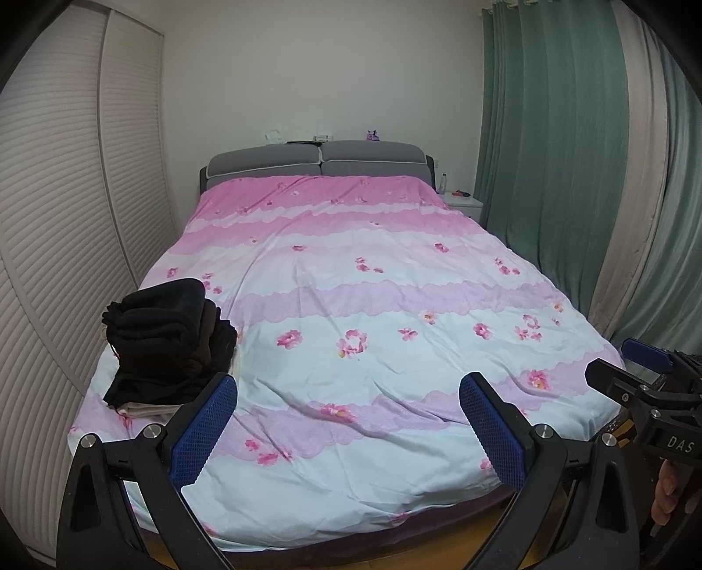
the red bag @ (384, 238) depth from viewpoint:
Not visible
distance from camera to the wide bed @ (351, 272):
87.8 centimetres
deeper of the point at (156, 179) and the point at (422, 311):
The point at (156, 179)
